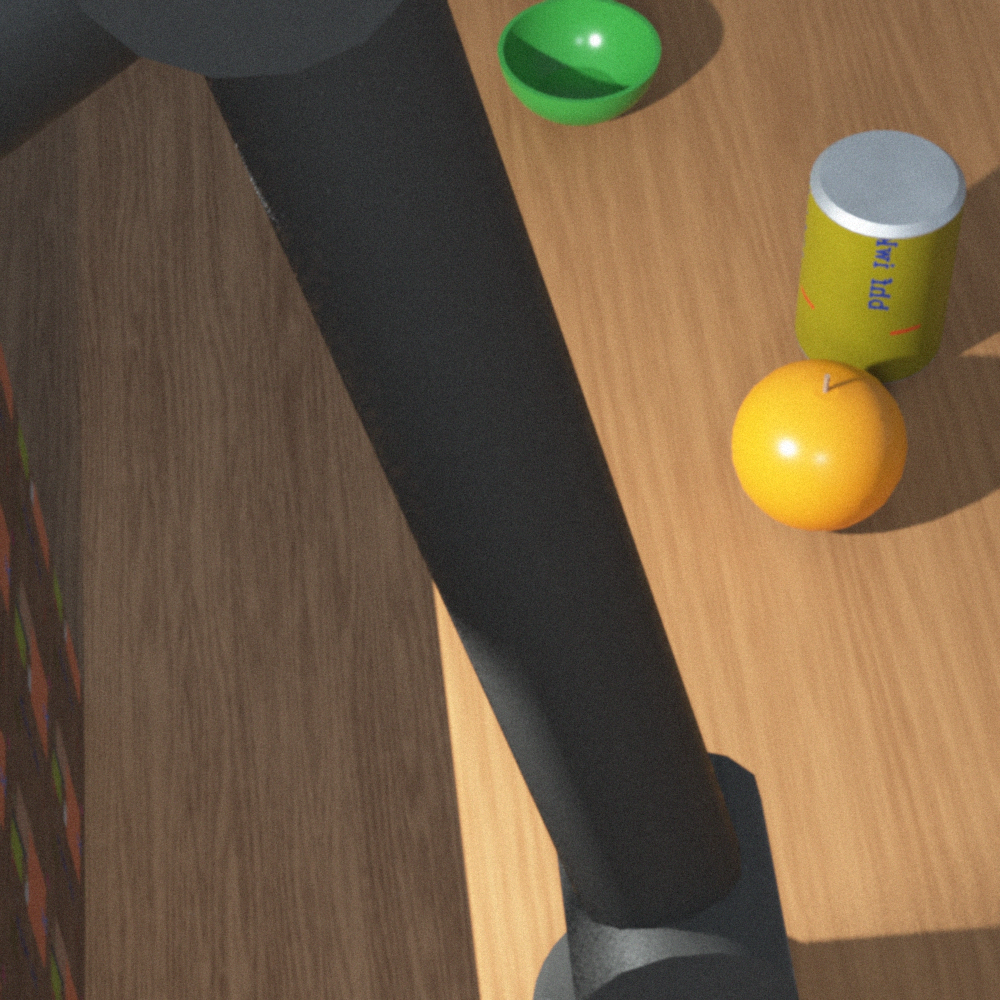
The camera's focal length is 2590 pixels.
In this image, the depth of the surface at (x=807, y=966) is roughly 1.08 m.
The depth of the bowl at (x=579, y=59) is 1.45 m.
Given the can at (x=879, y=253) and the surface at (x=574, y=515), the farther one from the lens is the can at (x=879, y=253).
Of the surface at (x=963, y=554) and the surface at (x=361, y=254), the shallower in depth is the surface at (x=361, y=254).
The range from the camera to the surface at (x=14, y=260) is 2.63 m.
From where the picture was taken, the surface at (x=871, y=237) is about 1.21 m away.
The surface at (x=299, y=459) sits 2.45 m from the camera.
